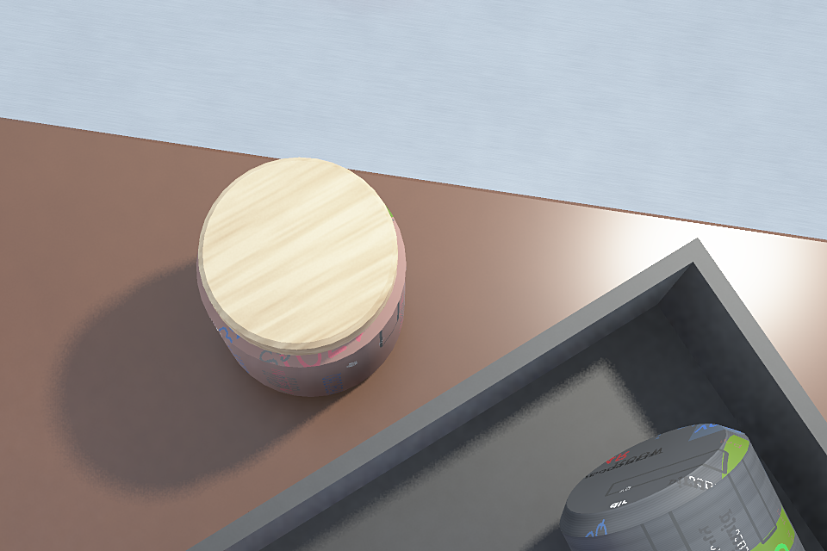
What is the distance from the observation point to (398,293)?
0.506m

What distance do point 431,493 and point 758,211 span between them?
2.946 feet

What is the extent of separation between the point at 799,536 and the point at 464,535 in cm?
14.0

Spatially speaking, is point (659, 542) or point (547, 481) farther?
point (547, 481)

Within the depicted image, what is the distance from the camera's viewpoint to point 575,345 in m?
0.542

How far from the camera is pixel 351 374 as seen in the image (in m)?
0.539

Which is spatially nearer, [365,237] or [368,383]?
[365,237]

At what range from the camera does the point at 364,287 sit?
48.7cm

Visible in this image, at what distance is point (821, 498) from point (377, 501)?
0.587ft

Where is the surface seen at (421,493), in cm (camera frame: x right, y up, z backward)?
(0.3, -9.2, -56.0)

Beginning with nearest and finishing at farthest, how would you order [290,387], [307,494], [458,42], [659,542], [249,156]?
[659,542]
[307,494]
[290,387]
[249,156]
[458,42]

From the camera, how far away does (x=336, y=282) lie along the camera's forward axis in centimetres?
48.7

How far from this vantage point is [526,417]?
56.8 cm

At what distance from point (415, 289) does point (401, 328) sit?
22mm

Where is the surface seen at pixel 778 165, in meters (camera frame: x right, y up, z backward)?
(0.379, 0.114, -1.385)

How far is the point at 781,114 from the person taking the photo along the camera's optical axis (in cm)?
139.9

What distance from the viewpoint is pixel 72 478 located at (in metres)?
0.562
